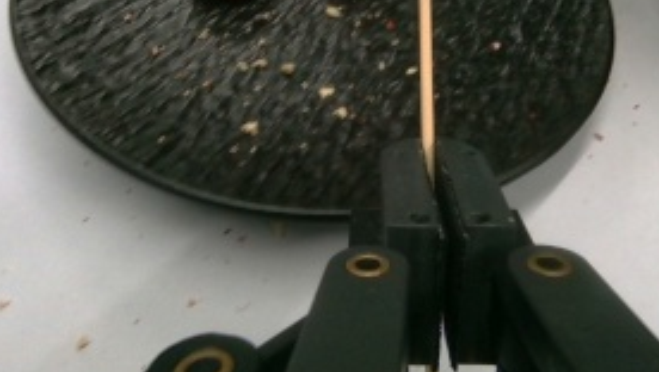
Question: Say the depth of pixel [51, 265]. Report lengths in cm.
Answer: 14.8

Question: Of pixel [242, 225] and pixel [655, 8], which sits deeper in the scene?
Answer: pixel [655, 8]

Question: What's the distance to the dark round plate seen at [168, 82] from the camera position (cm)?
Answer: 16.4

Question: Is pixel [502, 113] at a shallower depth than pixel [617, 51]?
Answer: yes

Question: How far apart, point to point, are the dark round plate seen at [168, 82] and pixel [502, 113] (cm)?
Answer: 10.5

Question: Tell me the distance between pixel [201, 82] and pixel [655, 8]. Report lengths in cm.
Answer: 19.7

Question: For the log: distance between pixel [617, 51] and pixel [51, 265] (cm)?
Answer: 21.3

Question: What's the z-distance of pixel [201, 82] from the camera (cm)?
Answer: 16.7

